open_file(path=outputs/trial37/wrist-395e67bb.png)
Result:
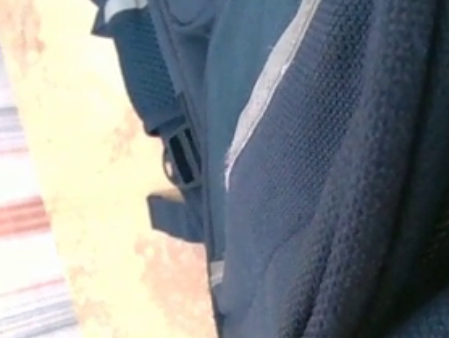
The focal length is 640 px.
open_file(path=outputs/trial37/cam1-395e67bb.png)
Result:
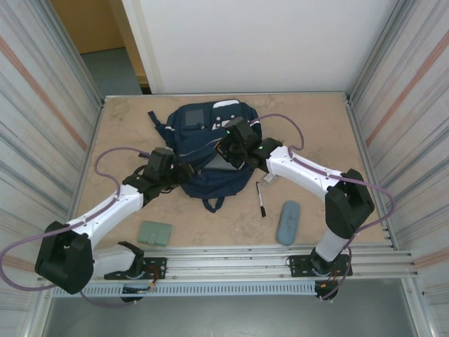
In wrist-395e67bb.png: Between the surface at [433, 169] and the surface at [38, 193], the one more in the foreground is the surface at [433, 169].
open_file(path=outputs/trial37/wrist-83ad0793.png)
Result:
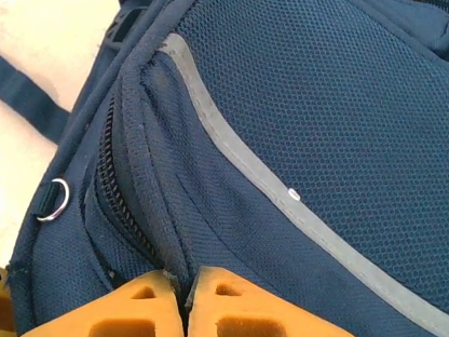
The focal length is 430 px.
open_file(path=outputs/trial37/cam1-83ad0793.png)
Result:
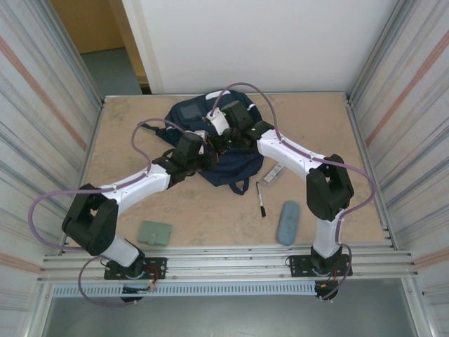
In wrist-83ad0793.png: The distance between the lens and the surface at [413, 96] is 162 mm.
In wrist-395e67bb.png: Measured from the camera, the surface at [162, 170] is 451 mm away.
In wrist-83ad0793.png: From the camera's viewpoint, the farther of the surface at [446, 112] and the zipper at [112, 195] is the surface at [446, 112].
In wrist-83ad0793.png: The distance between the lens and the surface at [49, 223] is 119 mm.
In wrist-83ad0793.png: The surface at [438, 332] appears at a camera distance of 151 mm.
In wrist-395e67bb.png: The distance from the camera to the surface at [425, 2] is 61 mm.
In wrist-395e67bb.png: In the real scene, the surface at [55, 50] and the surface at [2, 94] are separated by 154 mm, point to point.
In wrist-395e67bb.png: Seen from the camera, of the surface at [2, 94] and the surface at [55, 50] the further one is the surface at [2, 94].
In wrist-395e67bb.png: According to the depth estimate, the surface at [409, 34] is 62 mm from the camera.
